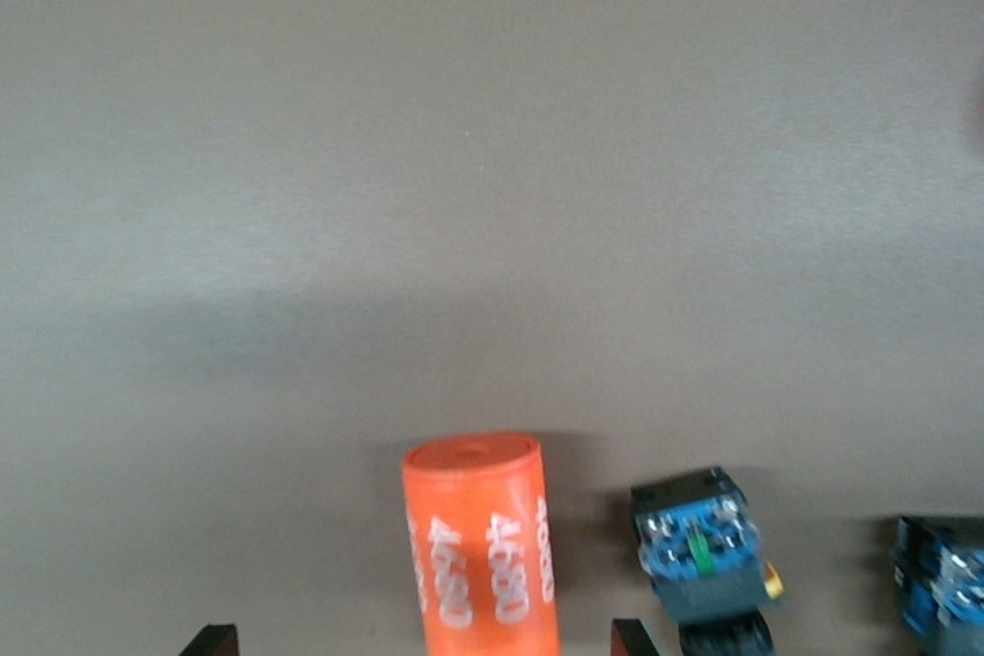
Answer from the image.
[INFO] axial distance tip to the orange cylinder seen at column 475, row 497: 2.5 cm
[INFO] the orange cylinder seen at column 475, row 497 side relative to gripper (left/right): right
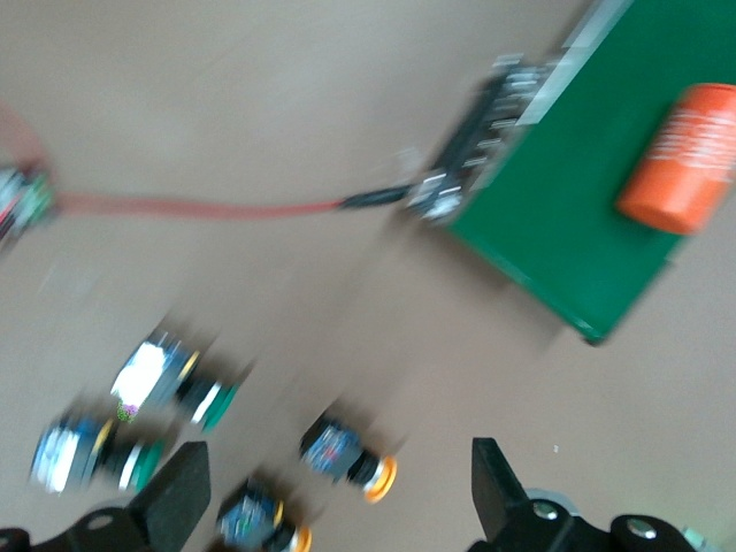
[INFO] axial distance tip to the orange cylinder seen at column 679, row 184: 12.4 cm
[INFO] the orange cylinder seen at column 679, row 184 side relative to gripper (left/right): right
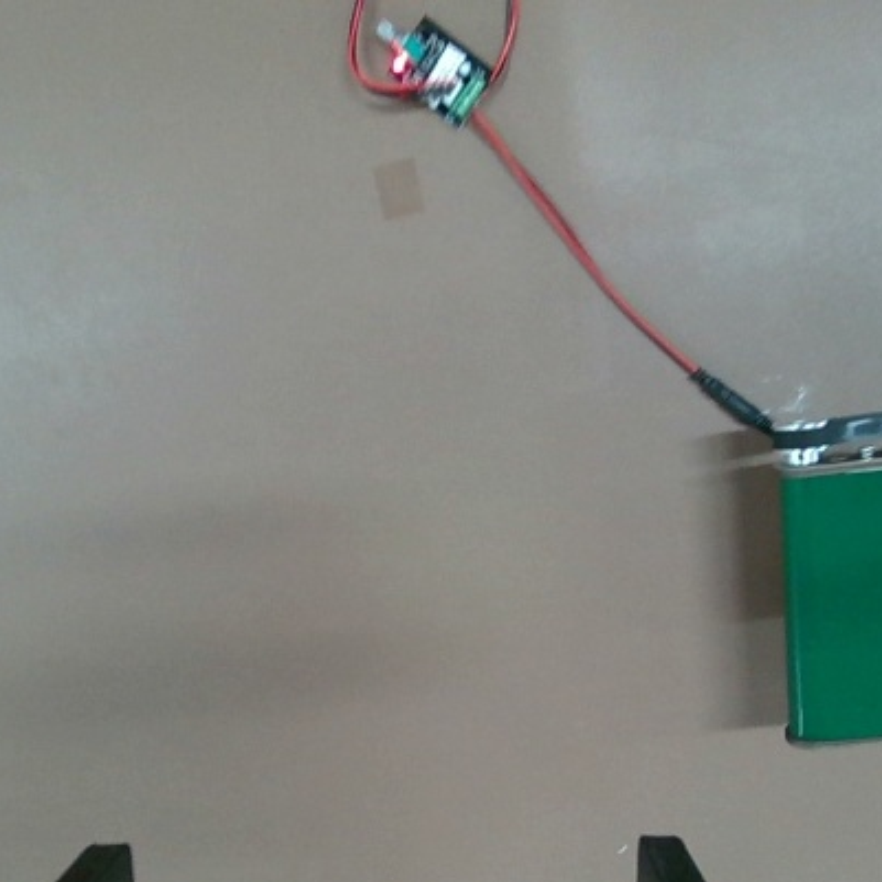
[INFO] axial distance tip to the small circuit board seen at column 430, row 60: 32.1 cm
